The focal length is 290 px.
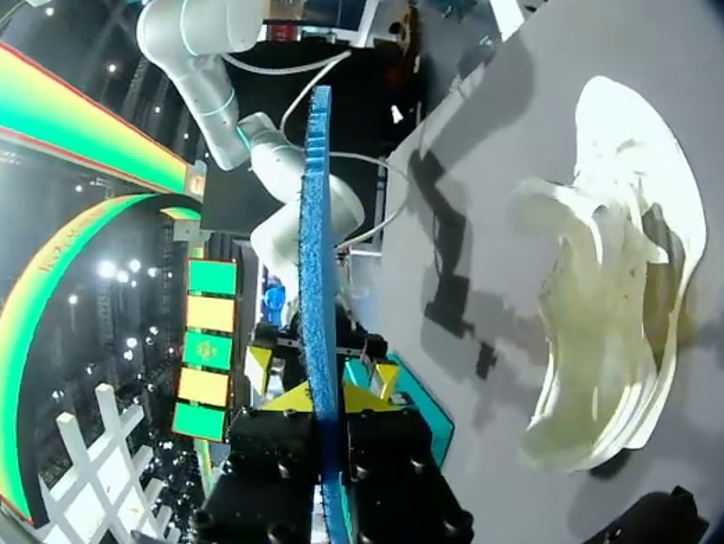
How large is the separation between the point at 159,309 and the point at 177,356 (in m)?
1.518

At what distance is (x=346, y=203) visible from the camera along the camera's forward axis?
1.461 feet

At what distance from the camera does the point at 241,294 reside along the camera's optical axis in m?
6.729

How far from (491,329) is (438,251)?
232 mm

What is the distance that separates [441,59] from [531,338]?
8.880 ft

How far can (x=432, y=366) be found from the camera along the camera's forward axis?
544mm

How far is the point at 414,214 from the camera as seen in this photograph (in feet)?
2.372

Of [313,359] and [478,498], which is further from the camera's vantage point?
[478,498]

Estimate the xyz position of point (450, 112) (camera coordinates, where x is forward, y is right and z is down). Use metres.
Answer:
(0.527, 0.189, -0.330)

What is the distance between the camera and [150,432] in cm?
496.3

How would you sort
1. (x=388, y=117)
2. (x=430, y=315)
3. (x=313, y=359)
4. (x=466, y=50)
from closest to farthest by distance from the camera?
1. (x=313, y=359)
2. (x=430, y=315)
3. (x=466, y=50)
4. (x=388, y=117)

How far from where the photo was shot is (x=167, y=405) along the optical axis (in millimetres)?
5817

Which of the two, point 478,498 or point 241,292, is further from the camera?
point 241,292

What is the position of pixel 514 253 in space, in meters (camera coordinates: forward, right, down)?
(0.346, 0.199, -0.023)

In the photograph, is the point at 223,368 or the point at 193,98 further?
the point at 223,368

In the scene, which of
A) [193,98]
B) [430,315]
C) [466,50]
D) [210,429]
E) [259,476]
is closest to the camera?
[259,476]

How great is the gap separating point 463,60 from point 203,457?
9.041m

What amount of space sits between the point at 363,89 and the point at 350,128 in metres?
0.488

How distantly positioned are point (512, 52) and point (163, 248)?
6.968 meters

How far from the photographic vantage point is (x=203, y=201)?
81.92 inches

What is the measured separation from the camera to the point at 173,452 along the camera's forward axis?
545.1cm

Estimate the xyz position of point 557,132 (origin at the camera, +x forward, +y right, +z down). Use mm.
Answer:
(253, 227, -157)

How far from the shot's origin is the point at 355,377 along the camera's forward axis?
595mm
